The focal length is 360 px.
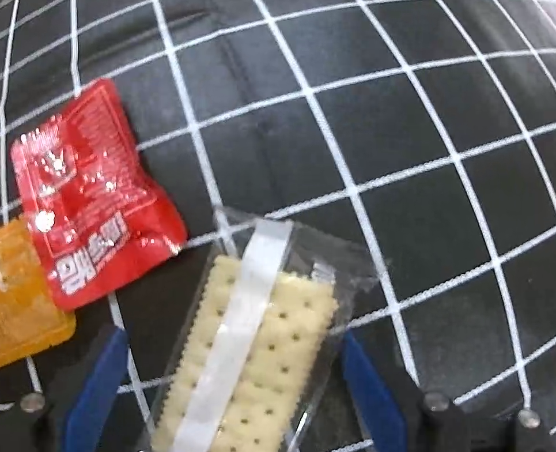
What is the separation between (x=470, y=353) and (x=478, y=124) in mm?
100

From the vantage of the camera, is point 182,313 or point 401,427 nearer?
point 401,427

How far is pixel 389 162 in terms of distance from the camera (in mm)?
137

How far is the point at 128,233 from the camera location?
0.399 feet

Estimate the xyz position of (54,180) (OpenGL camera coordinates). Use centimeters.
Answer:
(-9.2, 2.0, -12.5)

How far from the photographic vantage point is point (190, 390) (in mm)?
106

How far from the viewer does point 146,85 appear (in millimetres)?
146

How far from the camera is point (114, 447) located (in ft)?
0.37

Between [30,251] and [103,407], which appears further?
[30,251]

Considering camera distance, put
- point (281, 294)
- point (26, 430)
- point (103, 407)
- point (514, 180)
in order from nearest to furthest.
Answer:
1. point (26, 430)
2. point (103, 407)
3. point (281, 294)
4. point (514, 180)

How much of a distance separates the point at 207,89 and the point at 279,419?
0.440 feet

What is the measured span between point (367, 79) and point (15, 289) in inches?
7.02

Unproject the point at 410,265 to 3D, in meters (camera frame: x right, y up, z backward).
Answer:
(0.051, -0.015, -0.129)

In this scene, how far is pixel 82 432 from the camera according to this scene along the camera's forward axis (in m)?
0.07

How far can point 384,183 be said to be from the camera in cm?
13.6

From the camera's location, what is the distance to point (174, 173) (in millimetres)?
137

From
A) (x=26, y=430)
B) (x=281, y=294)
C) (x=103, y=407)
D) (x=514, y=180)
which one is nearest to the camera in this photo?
(x=26, y=430)

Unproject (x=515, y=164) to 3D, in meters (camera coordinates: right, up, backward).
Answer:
(0.113, 0.029, -0.138)

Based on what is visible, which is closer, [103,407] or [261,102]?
[103,407]

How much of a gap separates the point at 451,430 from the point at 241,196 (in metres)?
0.11

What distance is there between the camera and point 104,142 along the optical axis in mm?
128

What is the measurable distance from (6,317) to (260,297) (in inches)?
4.42

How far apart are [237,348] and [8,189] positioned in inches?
5.33
